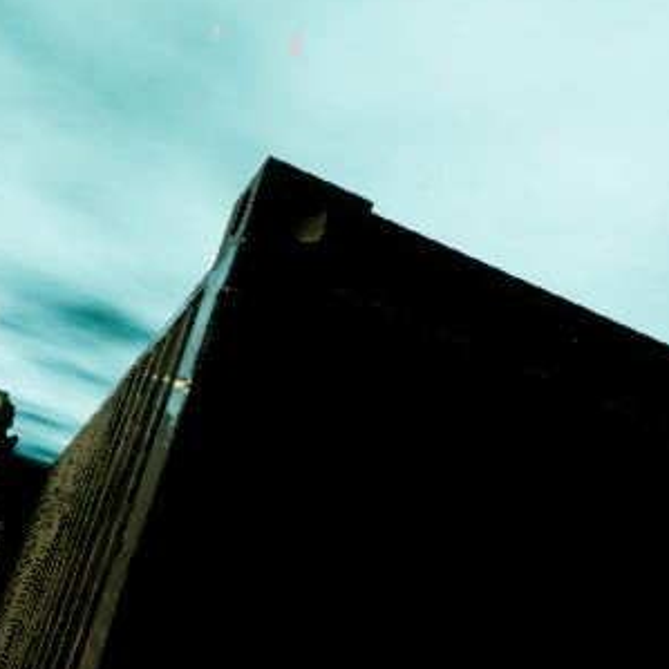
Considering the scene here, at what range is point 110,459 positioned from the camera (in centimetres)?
248

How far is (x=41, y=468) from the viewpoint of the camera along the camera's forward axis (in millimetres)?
13197

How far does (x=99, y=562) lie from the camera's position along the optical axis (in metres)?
1.87

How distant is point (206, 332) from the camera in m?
1.25

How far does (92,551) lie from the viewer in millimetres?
1954

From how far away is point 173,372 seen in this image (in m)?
1.81

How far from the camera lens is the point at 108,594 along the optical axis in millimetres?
1168
